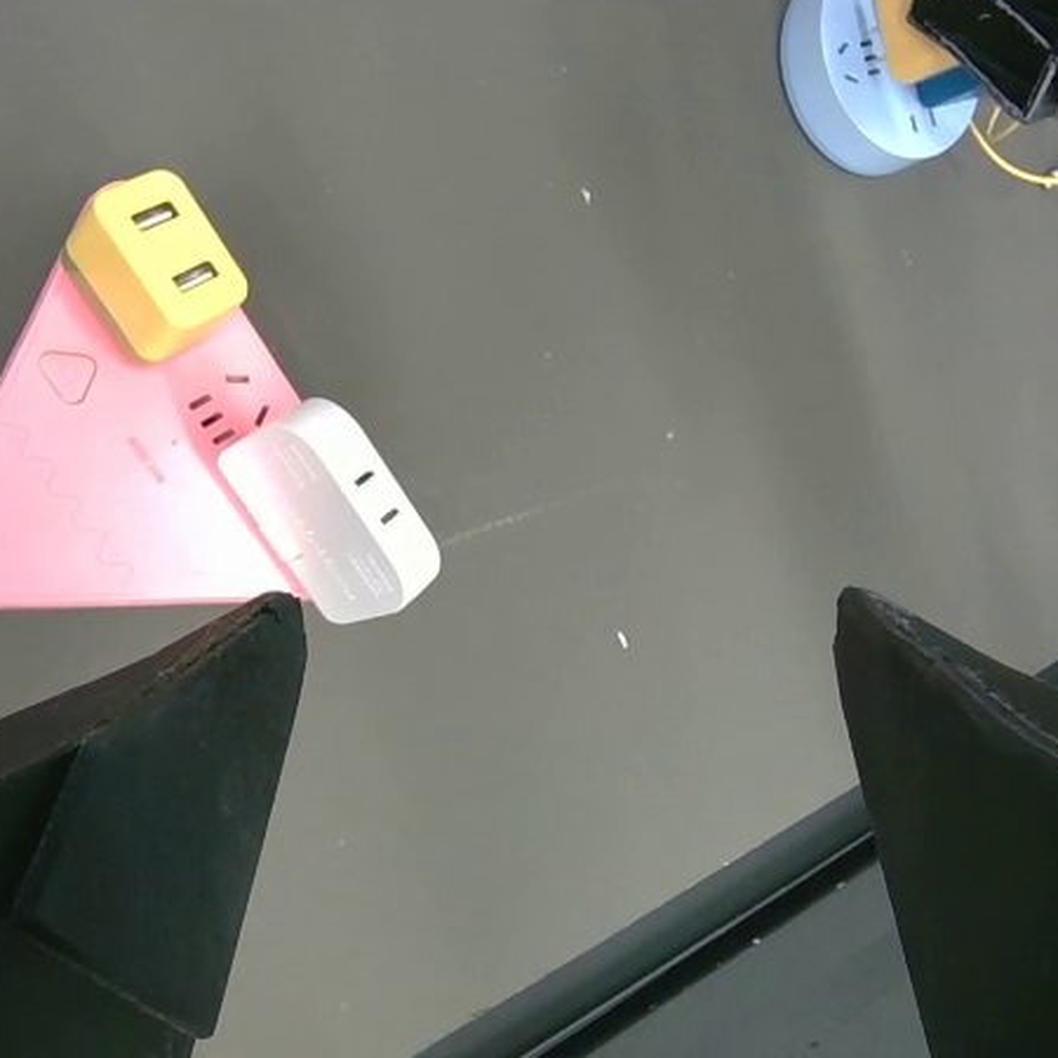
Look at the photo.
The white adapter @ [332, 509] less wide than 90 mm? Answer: Yep.
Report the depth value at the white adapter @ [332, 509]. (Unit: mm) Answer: 256
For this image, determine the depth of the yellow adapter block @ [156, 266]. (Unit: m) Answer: 0.237
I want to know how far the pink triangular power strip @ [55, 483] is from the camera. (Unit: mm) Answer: 258
